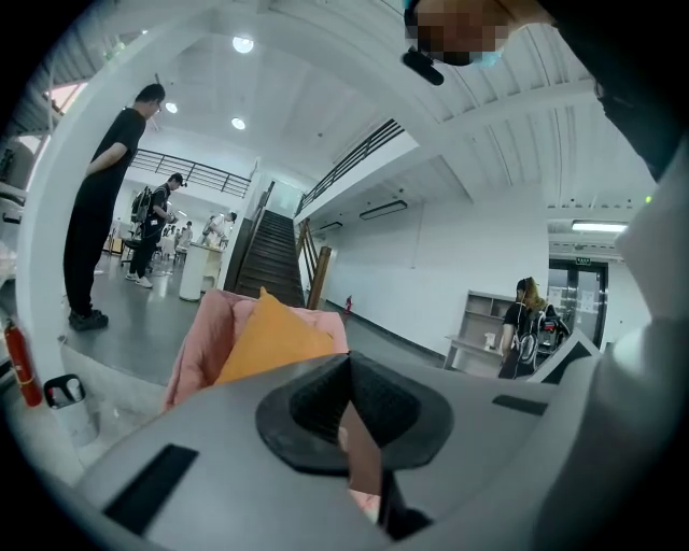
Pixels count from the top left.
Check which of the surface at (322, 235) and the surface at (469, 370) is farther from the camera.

surface at (322, 235)

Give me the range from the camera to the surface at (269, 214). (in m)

5.11

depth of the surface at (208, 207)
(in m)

4.19

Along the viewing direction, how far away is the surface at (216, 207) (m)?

4.34

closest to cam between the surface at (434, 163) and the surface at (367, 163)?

surface at (434, 163)

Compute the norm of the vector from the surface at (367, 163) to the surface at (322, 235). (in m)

3.47

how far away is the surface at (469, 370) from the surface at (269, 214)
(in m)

6.37

